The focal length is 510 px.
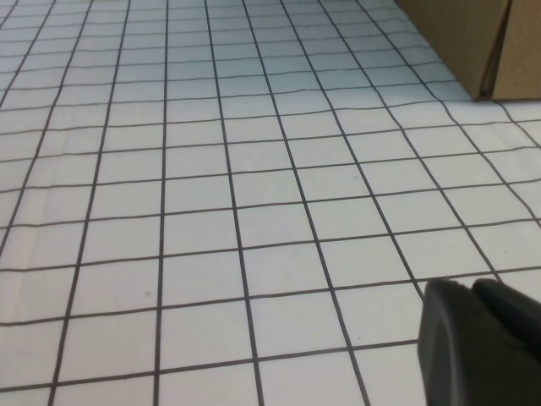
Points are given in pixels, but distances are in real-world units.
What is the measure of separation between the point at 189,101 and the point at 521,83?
1.007 feet

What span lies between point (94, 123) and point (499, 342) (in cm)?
45.0

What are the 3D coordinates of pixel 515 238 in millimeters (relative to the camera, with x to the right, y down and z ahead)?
(160, 20, 341)

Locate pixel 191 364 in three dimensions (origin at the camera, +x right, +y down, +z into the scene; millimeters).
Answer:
(-43, 83, 274)

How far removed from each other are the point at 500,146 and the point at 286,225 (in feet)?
0.655

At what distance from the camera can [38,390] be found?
0.266 m

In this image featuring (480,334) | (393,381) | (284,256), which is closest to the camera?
(480,334)

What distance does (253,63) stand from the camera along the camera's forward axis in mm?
566

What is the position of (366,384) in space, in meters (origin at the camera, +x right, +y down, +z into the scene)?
(0.047, 0.089, 0.261)

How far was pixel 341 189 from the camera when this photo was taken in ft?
1.265

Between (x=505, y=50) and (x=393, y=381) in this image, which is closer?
(x=393, y=381)

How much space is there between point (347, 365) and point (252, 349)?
2.01 inches

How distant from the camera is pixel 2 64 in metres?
0.591

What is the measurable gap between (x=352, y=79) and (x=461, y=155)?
0.158 meters

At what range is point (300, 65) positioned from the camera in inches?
21.86

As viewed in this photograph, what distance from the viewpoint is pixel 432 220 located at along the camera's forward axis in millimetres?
357

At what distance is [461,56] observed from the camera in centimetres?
50.4

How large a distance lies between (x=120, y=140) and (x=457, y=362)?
412 millimetres

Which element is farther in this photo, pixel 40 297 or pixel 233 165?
pixel 233 165

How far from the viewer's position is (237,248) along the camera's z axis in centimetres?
34.1

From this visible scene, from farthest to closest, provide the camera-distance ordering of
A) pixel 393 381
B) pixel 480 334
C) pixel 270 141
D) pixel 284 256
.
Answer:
pixel 270 141
pixel 284 256
pixel 393 381
pixel 480 334

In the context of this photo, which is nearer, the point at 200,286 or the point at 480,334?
the point at 480,334

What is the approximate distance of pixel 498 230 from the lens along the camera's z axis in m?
0.348
